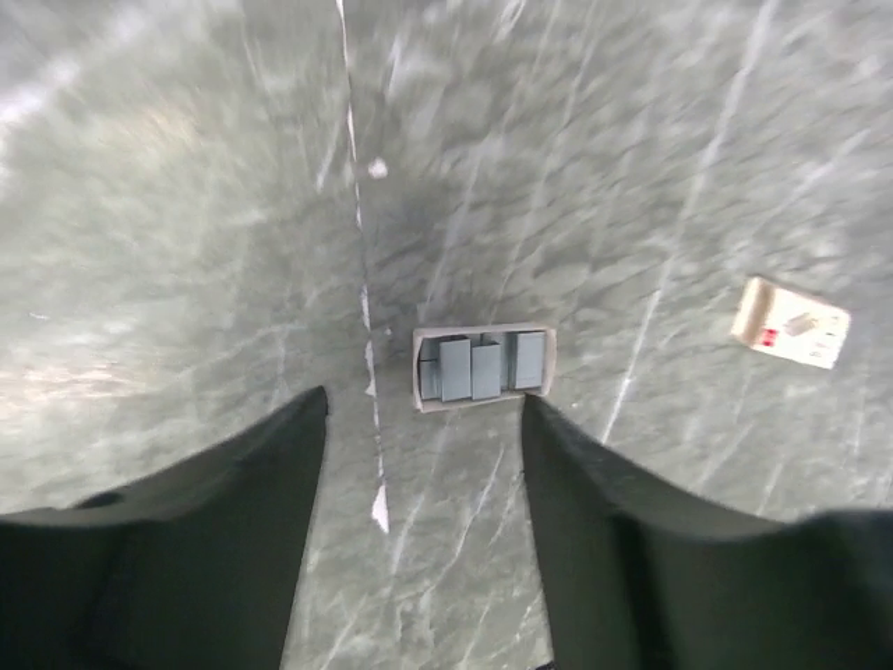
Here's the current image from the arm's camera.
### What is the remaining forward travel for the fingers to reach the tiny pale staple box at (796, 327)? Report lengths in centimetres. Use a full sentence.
The remaining forward travel before the fingers are even with the tiny pale staple box at (796, 327) is 9.4 cm.

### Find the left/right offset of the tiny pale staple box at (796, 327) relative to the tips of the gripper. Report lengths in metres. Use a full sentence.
The horizontal offset in the image from the tool tip to the tiny pale staple box at (796, 327) is 0.176 m to the right.

